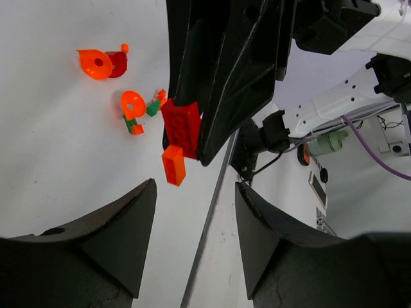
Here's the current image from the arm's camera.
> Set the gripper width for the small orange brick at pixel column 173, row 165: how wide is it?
1.1 centimetres.
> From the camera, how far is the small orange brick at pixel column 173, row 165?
13.2 centimetres.
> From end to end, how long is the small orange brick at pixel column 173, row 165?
2.4 centimetres.
